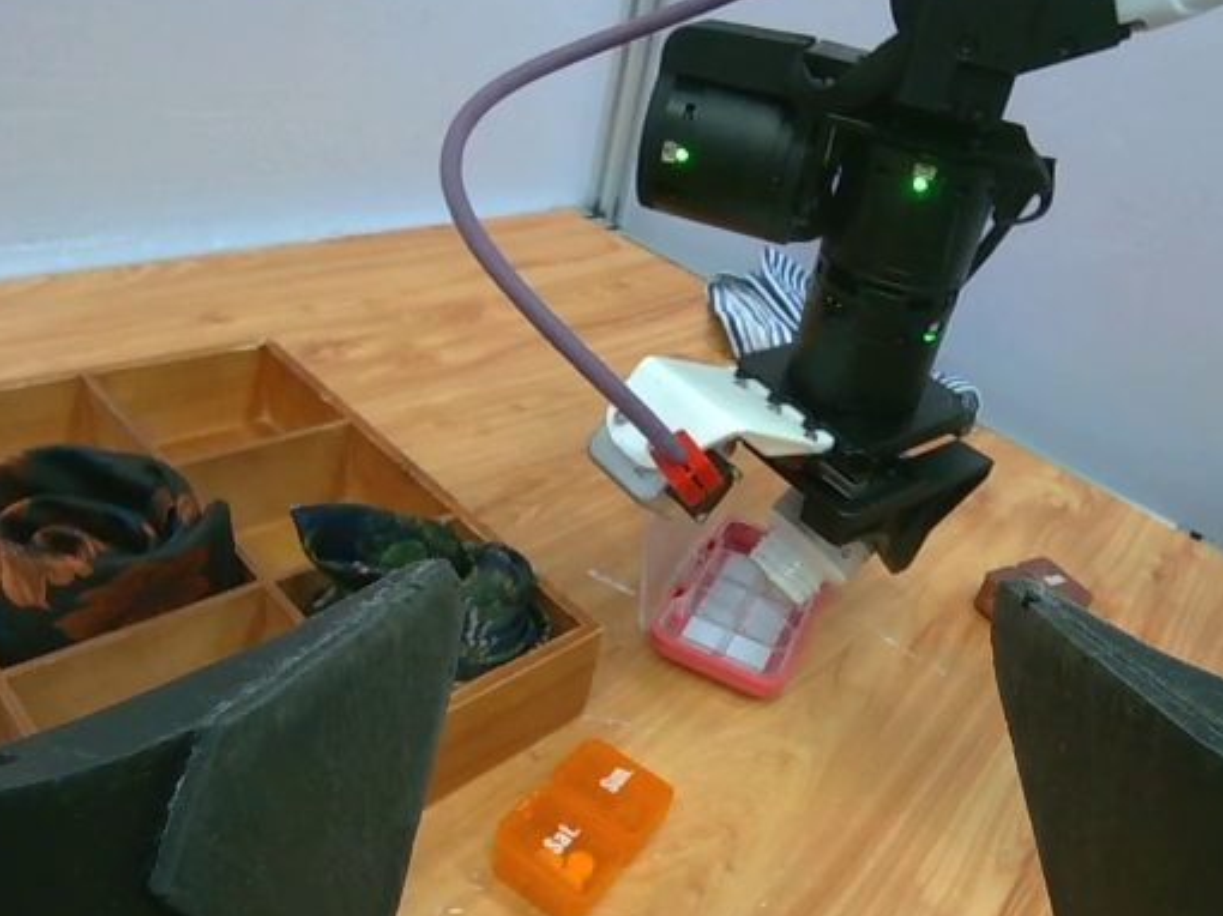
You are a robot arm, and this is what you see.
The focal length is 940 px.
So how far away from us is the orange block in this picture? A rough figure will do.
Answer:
approximately 32 cm
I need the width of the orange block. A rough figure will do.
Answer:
approximately 4 cm
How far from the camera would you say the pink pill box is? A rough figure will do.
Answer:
approximately 45 cm
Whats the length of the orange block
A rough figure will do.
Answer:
approximately 6 cm
